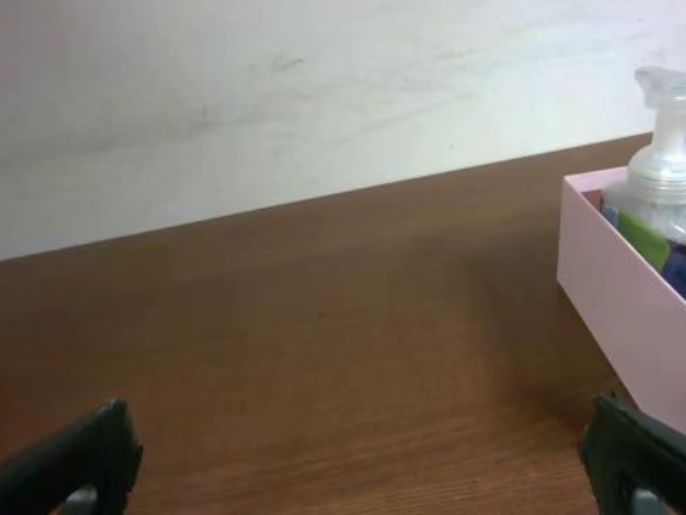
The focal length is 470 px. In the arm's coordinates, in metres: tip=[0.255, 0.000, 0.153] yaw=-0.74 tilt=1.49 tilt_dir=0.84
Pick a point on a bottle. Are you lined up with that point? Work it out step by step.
Bottle: at (666, 209)
Where the gripper would land if it went straight down: below the image
Offset right in the image: about 0.163 m
Offset up in the image: about 0.173 m
Image right, in the arm's axes = (cos(yaw), sin(yaw)) = (cos(-0.74), sin(-0.74)) = (0.738, -0.674)
Image up, in the arm's axes = (-sin(yaw), cos(yaw)) = (0.674, 0.738)
Move = offset right * image right + offset up * image up = 0.163 * (0.738, -0.674) + 0.173 * (0.674, 0.738) = (0.237, 0.018) m
Target = tip + move = (0.255, 0.000) + (0.237, 0.018) = (0.492, 0.018) m
Length of the move = sqrt(0.237^2 + 0.018^2) = 0.238 m
Lined up (within 0.02 m)? 0.238 >= 0.02, so no
